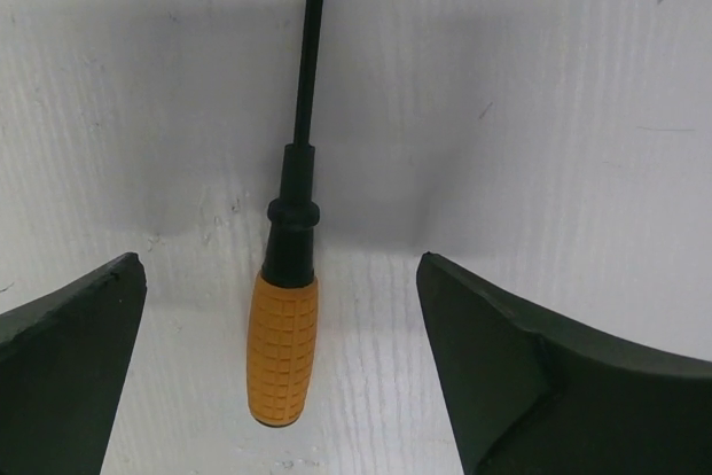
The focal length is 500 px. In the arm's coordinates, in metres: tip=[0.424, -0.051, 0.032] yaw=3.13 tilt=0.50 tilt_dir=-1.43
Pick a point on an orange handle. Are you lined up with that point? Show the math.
Orange handle: pixel (283, 308)
Spot straight below the gripper: (282, 263)
Error right in the picture ≈ 0.000 m
Error up in the picture ≈ -0.013 m
Picture right, in the arm's axes = (cos(yaw), sin(yaw)) = (cos(3.13), sin(3.13)) = (-1.000, 0.012)
Picture up, in the arm's axes = (-sin(yaw), cos(yaw)) = (-0.012, -1.000)
Move = error right · picture right + error up · picture up = 0.000 · (-1.000, 0.012) + (-0.013) · (-0.012, -1.000) = (0.000, 0.013) m
Target = tip + move = (0.424, -0.051) + (0.000, 0.013) = (0.424, -0.038) m
Length of the move = √(0.000² + 0.013²) = 0.013 m
Lined up (within 0.02 m)? 0.013 < 0.02, so yes
